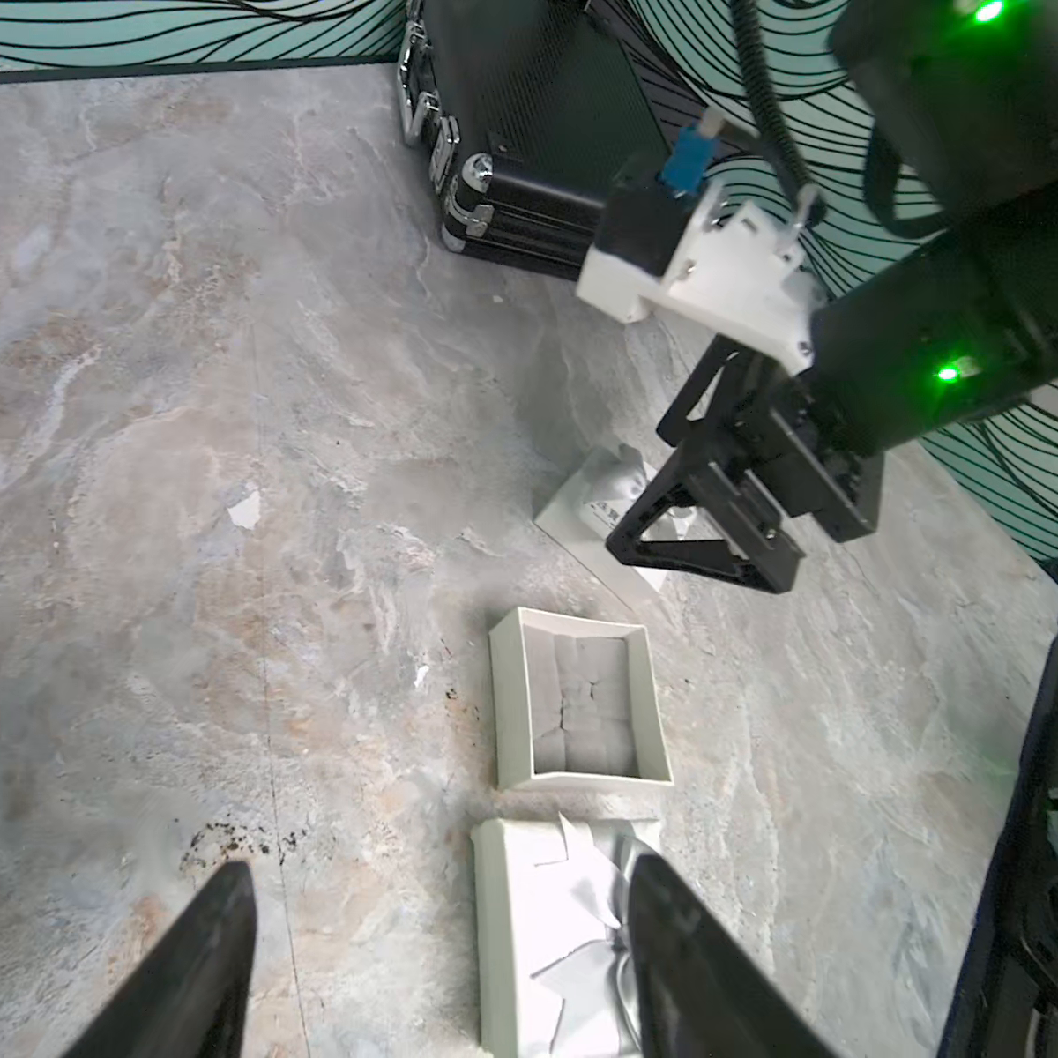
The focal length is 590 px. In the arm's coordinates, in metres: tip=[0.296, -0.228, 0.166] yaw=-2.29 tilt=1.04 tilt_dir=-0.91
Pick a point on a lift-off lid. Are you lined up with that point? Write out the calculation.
Lift-off lid: pixel (589, 501)
Spot straight below the gripper: (311, 901)
Error right in the image ~ 0.132 m
Error up in the image ~ 0.185 m
Image right, in the arm's axes = (cos(yaw), sin(yaw)) = (cos(-2.29), sin(-2.29)) = (-0.659, -0.752)
Image up, in the arm's axes = (-sin(yaw), cos(yaw)) = (0.752, -0.659)
Move = error right * image right + error up * image up = 0.132 * (-0.659, -0.752) + 0.185 * (0.752, -0.659) = (0.052, -0.221) m
New position = tip + move = (0.296, -0.228) + (0.052, -0.221) = (0.348, -0.449) m
Distance to move = sqrt(0.052**2 + (-0.221)**2) = 0.227 m
Lined up (within 0.02 m)? 0.227 >= 0.02, so no
